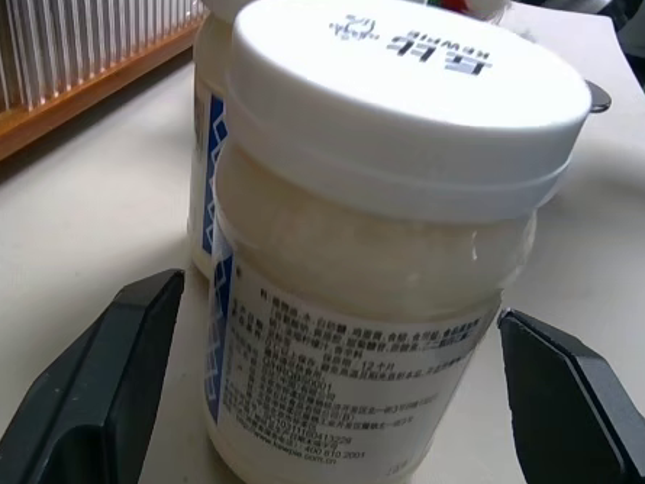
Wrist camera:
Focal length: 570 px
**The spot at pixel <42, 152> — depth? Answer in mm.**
Seen from the camera, the spot at pixel <42, 152> lies at a depth of 240 millimeters.

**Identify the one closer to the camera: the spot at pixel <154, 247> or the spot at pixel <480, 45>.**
Between the spot at pixel <154, 247> and the spot at pixel <480, 45>, the one more in the foreground is the spot at pixel <480, 45>.

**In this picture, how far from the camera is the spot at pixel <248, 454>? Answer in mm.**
The distance from the camera to the spot at pixel <248, 454> is 121 millimeters.

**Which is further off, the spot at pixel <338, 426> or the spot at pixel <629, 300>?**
Of the spot at pixel <338, 426> and the spot at pixel <629, 300>, the one farther from the camera is the spot at pixel <629, 300>.

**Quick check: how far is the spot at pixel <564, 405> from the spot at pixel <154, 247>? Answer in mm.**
The distance separating the spot at pixel <564, 405> and the spot at pixel <154, 247> is roughly 152 millimeters.

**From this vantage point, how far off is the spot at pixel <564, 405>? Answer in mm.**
Looking through the camera, the spot at pixel <564, 405> is about 88 millimeters away.

